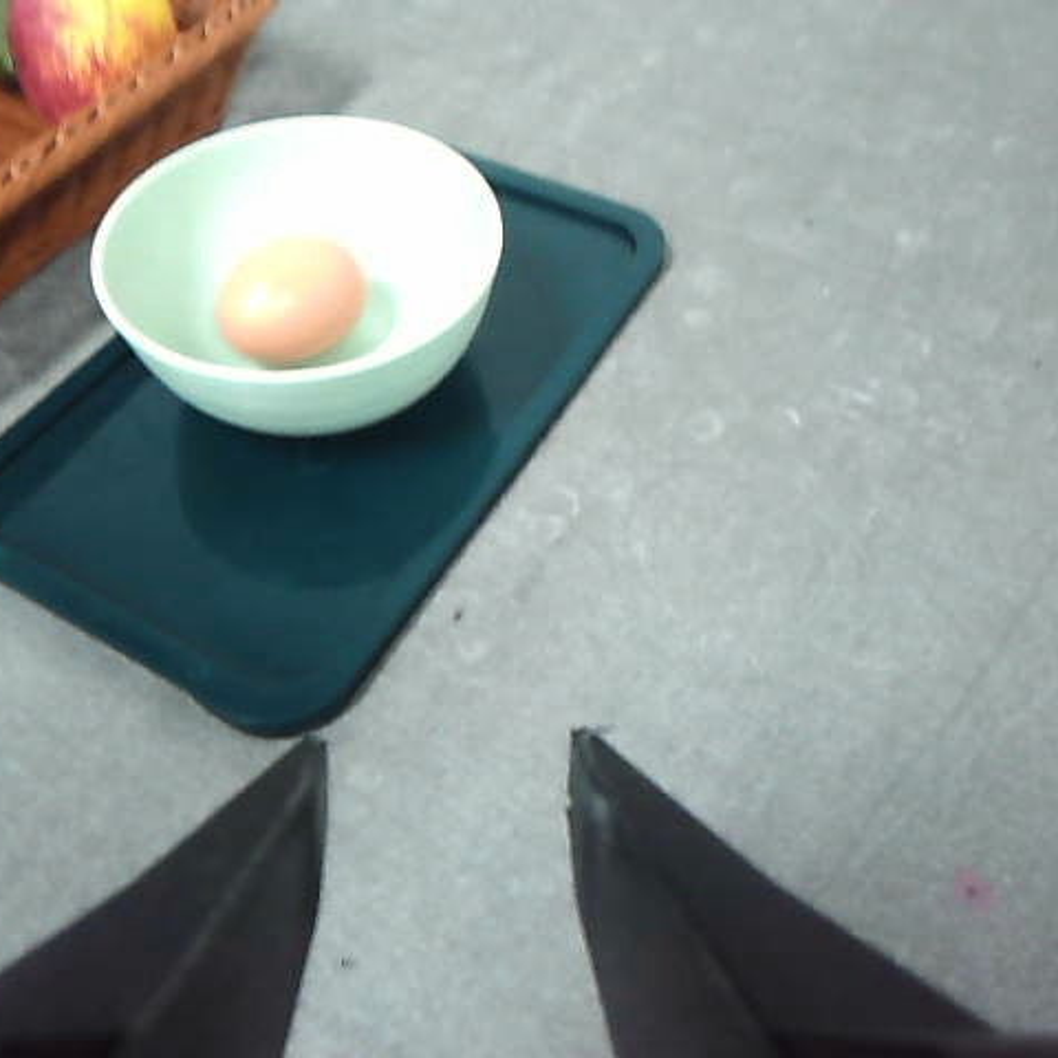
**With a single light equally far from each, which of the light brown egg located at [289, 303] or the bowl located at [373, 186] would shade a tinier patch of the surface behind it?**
The light brown egg

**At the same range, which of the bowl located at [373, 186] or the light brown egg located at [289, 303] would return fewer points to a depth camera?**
The light brown egg

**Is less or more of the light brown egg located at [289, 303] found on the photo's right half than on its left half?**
Less

